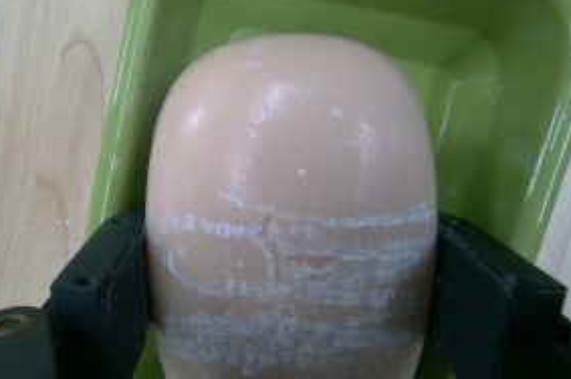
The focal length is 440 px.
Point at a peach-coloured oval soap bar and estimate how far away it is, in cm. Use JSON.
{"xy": [293, 204], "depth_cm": 6.6}
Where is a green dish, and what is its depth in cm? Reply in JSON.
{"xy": [495, 51], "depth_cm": 9.7}
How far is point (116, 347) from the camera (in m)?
0.07
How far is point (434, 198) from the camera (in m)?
0.07
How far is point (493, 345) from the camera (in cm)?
6.4
